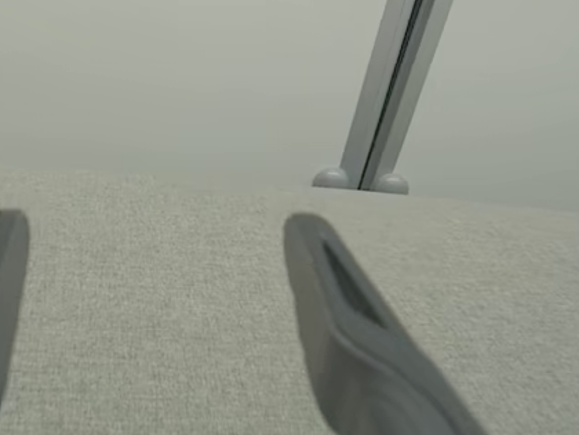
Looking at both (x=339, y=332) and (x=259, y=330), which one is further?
(x=259, y=330)

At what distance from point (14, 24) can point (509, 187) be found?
1.907ft

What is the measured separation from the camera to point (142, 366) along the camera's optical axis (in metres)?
0.267

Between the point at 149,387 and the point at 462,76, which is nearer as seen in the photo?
the point at 149,387

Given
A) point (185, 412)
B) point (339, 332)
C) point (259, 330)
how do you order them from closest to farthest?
point (339, 332), point (185, 412), point (259, 330)

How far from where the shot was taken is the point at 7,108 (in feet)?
2.198

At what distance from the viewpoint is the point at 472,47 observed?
29.01 inches

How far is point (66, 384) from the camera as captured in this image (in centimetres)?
25.1

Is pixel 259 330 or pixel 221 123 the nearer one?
pixel 259 330

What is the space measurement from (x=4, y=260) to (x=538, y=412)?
259mm

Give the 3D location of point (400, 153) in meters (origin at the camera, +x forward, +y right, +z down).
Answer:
(0.788, 0.122, -0.072)

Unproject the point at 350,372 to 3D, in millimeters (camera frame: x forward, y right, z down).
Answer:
(82, 7, 18)

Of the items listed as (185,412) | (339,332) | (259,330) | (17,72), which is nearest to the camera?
(339,332)

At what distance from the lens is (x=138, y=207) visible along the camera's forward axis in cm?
37.5

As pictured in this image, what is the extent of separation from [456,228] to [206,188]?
0.152m

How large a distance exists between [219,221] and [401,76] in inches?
16.77

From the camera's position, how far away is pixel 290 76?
2.328 feet

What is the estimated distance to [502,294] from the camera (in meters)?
0.367

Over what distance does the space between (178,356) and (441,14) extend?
547 millimetres

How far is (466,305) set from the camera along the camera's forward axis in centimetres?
35.1

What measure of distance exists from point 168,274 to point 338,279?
23.9 cm

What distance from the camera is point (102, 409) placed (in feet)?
0.803

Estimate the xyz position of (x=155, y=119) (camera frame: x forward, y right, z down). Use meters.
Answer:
(0.707, -0.143, -0.105)
